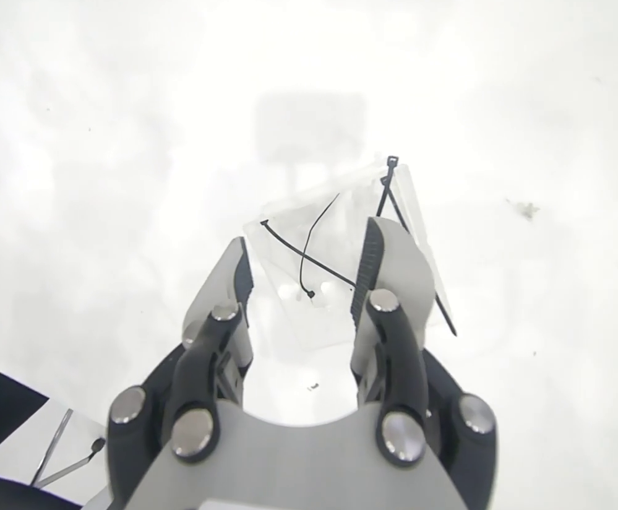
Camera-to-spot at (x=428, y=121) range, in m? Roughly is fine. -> 0.15
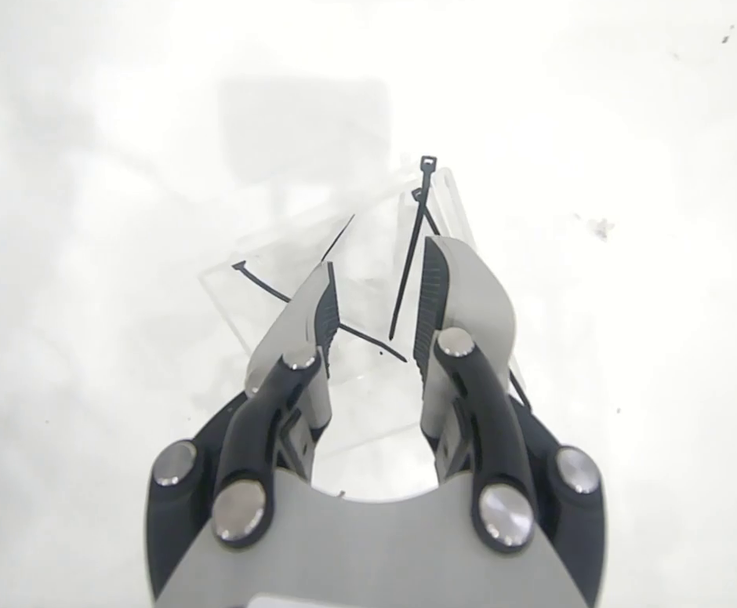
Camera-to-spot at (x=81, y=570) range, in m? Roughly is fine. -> 0.26
